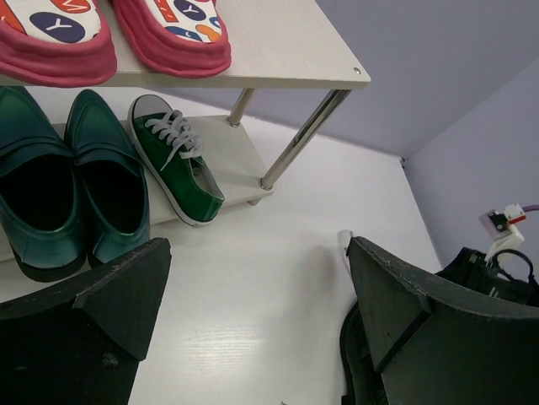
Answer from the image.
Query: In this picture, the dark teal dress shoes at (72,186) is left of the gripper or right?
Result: left
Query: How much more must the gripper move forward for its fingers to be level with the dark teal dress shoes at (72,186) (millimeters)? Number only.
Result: 176
